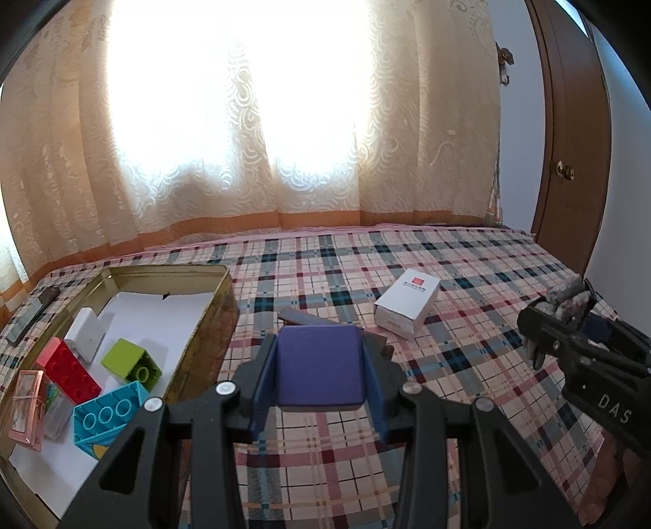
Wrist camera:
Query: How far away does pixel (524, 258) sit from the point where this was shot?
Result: The camera is 0.345 metres from pixel (524, 258).
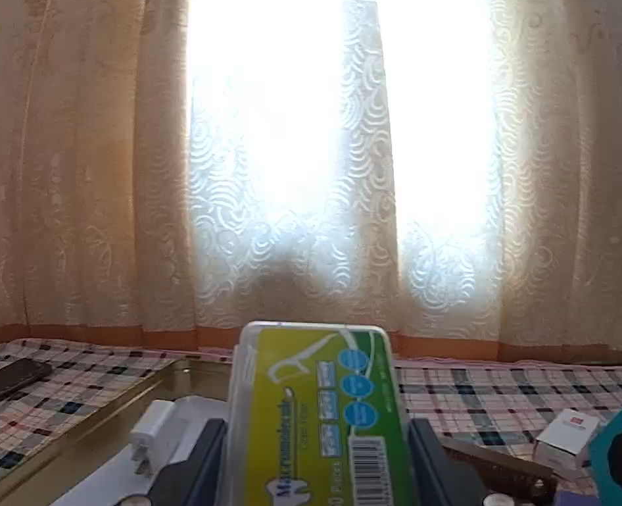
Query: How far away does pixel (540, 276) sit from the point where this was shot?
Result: The camera is 0.487 metres from pixel (540, 276).
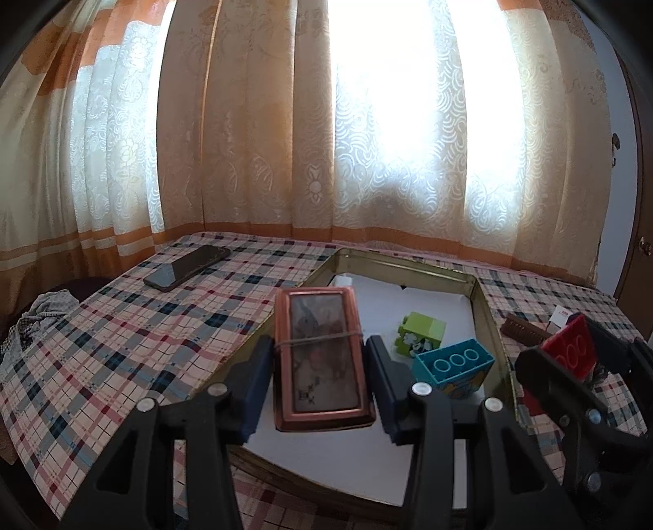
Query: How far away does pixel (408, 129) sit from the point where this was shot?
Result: The camera is 0.381 metres from pixel (408, 129).
